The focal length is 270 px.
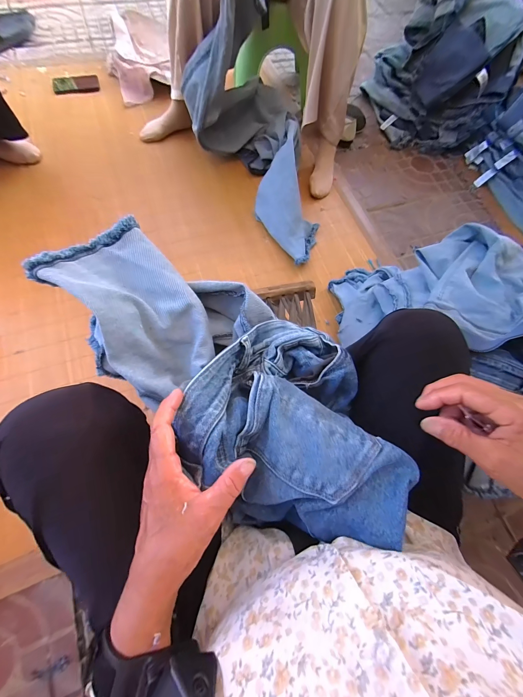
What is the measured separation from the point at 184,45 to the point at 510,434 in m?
1.19

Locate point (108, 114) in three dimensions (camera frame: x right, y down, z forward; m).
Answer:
(-0.613, -0.941, 1.076)

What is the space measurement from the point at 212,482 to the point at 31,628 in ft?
2.40

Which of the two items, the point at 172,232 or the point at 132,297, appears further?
the point at 172,232

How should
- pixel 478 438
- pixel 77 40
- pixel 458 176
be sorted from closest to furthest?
pixel 478 438, pixel 458 176, pixel 77 40

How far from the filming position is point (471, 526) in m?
0.64

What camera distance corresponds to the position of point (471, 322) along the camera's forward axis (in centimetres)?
48.6

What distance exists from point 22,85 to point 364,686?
76.97 inches

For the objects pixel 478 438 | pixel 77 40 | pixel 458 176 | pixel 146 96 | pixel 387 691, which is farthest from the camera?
pixel 77 40

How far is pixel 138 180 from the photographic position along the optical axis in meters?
0.94

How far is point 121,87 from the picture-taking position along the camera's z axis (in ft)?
3.68

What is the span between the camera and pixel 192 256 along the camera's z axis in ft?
2.76

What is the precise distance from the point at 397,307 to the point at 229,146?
2.789 ft

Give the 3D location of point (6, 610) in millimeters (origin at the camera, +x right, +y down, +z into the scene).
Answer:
(-534, 549, 562)

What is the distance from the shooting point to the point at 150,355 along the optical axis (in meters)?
0.37

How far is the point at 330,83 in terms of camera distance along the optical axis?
2.569 ft

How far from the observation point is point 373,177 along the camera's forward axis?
3.165 ft

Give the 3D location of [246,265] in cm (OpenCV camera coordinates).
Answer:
(-4.8, -25.5, 82.4)

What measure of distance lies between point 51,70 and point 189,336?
1669mm

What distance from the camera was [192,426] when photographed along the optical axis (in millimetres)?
251

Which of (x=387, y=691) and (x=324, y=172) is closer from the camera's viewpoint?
(x=387, y=691)

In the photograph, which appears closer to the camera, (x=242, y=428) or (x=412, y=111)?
(x=242, y=428)

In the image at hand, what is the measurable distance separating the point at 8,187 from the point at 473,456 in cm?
143.5
